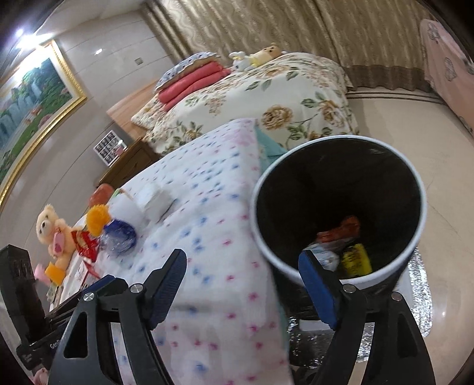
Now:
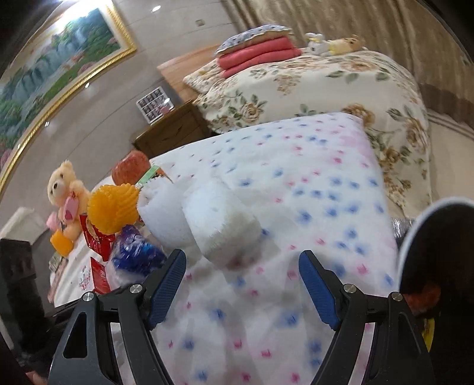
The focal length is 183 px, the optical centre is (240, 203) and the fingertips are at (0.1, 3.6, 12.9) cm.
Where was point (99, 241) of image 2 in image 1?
[89, 248]
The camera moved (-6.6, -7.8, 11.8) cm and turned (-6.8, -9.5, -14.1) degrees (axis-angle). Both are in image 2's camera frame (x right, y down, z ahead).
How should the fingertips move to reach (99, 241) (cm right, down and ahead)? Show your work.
Match in image 1: (89, 248)
Lens distortion: too large to triangulate
Depth ≈ 22.1 cm
Right of the camera ≈ -22.3 cm
Down from the camera ≈ 6.0 cm
Offset = (right, down, depth) − fingertips = (-22.3, 6.0, 22.1) − (0.1, 3.6, 12.9) = (-22.4, 2.4, 9.2) cm
Between the fingers? no
